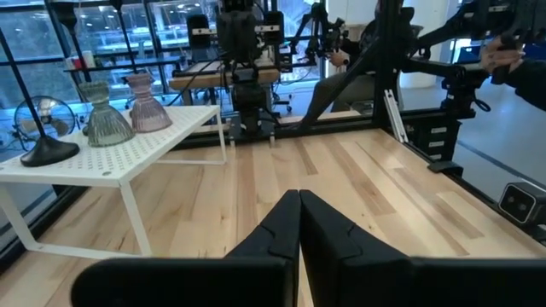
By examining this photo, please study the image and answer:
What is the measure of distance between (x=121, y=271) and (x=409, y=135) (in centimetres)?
84.4

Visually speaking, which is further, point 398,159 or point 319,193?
point 398,159

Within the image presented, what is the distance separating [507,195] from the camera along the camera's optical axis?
1.301 ft

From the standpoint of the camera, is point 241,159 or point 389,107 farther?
point 389,107

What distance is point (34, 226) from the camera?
44.4 cm

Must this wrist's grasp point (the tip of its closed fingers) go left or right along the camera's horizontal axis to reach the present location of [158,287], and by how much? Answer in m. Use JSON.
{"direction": "left", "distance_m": 0.025}

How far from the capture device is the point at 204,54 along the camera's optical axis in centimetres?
59.9

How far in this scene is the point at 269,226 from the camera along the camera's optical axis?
0.242 ft

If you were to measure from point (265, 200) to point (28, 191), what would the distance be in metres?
0.415

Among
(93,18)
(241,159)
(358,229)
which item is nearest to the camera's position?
(358,229)

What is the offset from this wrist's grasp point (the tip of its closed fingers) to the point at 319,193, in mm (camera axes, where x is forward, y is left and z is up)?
(394, -71, -48)

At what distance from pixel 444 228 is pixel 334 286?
41.1cm

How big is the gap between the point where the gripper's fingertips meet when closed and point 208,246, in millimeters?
331

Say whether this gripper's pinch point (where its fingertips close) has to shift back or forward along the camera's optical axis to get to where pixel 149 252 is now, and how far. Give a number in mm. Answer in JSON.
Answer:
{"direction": "forward", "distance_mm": 268}

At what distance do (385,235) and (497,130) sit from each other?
2524 millimetres

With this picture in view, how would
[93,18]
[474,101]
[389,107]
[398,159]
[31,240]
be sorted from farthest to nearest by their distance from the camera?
[93,18] > [474,101] > [389,107] > [398,159] > [31,240]

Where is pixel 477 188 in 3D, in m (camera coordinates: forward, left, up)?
(0.478, -0.353, -0.057)

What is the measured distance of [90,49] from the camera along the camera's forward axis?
296.7 centimetres

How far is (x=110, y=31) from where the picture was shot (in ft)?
9.590

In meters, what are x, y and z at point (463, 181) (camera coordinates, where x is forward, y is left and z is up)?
(0.503, -0.347, -0.046)

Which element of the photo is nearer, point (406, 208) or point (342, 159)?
point (406, 208)

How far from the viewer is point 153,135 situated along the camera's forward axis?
0.451m

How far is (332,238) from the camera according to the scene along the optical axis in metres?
0.068

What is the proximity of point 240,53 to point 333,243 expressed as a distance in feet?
1.879

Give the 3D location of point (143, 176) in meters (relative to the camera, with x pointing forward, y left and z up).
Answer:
(0.616, 0.294, -0.044)

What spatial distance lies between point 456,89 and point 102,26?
339.0cm

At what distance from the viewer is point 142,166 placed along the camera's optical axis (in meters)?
0.358
